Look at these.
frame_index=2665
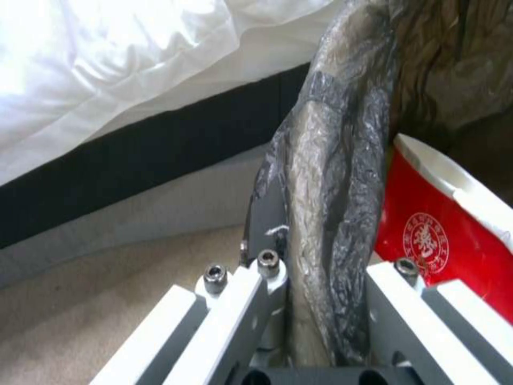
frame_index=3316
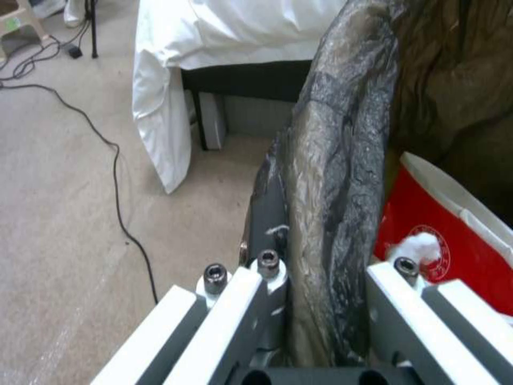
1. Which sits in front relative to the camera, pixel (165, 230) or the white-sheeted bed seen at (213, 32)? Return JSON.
{"result": "white-sheeted bed seen at (213, 32)"}
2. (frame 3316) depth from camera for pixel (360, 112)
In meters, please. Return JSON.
{"result_m": 0.125}
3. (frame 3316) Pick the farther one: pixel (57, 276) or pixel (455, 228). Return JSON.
{"result": "pixel (57, 276)"}
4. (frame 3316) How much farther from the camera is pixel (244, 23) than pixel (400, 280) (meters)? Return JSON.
{"result_m": 0.478}
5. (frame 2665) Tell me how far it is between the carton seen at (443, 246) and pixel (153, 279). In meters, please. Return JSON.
{"result_m": 0.605}
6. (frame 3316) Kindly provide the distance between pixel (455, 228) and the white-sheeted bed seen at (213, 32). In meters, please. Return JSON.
{"result_m": 0.553}
